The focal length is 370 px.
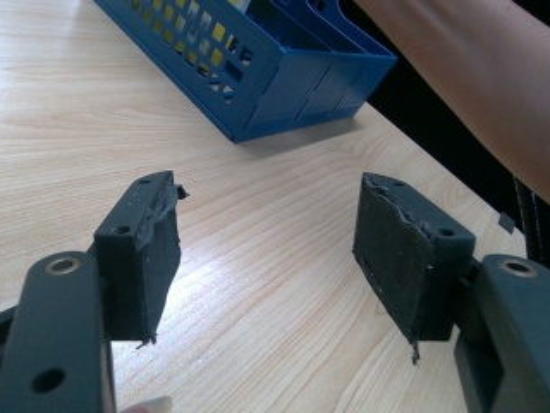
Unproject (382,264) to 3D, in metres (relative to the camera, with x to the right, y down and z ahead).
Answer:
(0.027, 0.015, 0.099)

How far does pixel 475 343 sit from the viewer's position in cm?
7.7

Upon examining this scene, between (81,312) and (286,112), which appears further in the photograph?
(286,112)

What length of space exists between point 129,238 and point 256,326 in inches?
5.88

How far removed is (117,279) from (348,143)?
398 mm

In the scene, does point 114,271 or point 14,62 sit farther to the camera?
point 14,62

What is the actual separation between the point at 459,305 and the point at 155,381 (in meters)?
0.13

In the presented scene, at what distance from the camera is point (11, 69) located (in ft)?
0.80

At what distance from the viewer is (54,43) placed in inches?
11.38

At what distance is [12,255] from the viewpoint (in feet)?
0.53

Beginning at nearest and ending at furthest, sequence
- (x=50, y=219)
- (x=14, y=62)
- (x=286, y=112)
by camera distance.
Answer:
1. (x=50, y=219)
2. (x=14, y=62)
3. (x=286, y=112)

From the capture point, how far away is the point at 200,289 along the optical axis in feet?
0.67

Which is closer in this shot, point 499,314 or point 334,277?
point 499,314

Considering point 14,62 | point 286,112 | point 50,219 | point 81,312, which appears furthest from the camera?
point 286,112

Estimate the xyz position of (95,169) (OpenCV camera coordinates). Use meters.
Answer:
(-0.112, -0.023, 0.222)

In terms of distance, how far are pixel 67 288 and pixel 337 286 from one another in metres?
0.22

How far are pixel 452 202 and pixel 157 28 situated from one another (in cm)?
39.3

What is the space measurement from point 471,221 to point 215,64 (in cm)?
35.5

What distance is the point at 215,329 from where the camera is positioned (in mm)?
192

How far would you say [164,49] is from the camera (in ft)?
1.10

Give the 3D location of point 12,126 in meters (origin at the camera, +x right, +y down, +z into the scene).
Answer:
(-0.160, -0.049, 0.212)

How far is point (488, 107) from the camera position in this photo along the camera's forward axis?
0.26 m

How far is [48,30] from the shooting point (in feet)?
0.98
